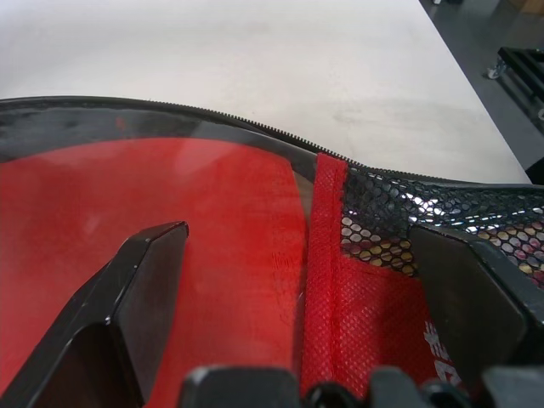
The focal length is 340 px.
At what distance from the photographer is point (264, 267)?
0.344ft

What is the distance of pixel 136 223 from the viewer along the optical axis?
11.3 centimetres

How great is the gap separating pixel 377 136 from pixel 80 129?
14.7 centimetres

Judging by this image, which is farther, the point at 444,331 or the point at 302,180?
the point at 302,180

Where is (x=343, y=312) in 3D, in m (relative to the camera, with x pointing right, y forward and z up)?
(0.020, 0.095, -0.030)

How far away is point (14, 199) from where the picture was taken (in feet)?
0.379

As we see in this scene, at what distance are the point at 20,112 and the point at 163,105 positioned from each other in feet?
0.181

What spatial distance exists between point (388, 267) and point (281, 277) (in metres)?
0.034

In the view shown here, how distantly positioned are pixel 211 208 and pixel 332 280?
0.159 feet

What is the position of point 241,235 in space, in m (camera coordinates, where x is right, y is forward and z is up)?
(-0.010, 0.112, -0.010)

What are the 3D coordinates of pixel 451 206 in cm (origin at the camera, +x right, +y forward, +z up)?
(5.9, 10.9, 0.0)

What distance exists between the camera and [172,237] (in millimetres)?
86

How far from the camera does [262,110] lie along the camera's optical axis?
205 millimetres

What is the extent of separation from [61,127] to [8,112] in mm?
20

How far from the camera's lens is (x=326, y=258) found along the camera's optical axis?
0.103m

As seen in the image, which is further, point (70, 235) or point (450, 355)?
point (70, 235)

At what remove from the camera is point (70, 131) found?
0.132 metres

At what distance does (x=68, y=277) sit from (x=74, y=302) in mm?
45

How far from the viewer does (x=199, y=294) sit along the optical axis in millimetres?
99

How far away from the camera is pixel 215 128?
138 millimetres

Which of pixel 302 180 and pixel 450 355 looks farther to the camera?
pixel 302 180
